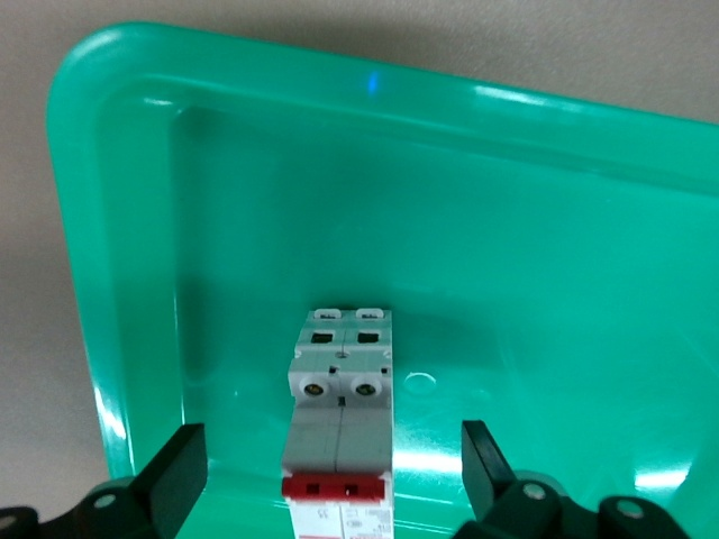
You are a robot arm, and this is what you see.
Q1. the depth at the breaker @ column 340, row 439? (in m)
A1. 0.138 m

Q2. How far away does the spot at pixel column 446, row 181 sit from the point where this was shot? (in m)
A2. 0.153 m

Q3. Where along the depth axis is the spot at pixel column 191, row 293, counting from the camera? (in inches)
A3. 7.2 in

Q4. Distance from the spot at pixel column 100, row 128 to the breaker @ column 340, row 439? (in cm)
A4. 12.0 cm

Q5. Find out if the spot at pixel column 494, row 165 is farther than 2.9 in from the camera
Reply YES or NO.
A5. YES

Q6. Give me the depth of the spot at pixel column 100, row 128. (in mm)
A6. 129 mm

